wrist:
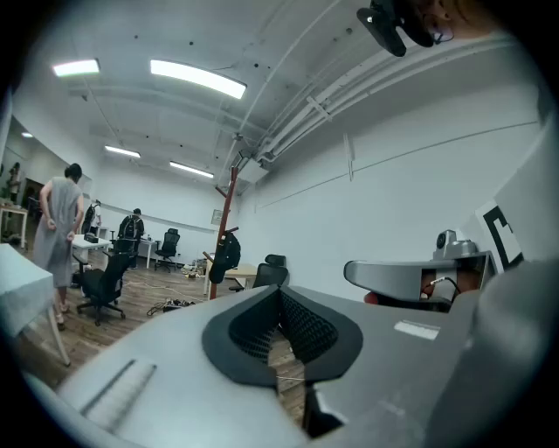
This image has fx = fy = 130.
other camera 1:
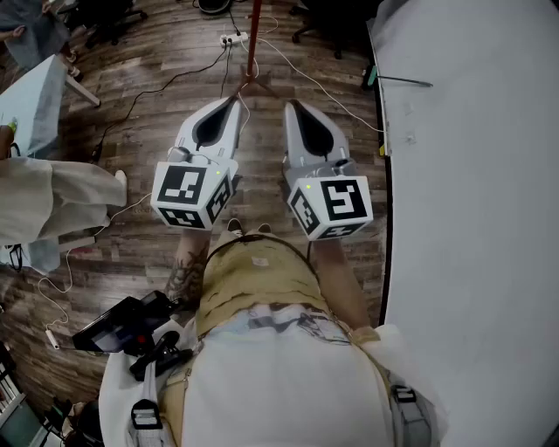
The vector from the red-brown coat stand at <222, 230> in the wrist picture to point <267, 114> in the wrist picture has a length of 2.51 m.
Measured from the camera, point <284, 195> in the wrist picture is 2.57 m away.
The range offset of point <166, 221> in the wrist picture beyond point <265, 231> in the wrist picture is 0.73 m.
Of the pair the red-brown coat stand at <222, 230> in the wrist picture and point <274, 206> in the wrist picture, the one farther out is point <274, 206> in the wrist picture.
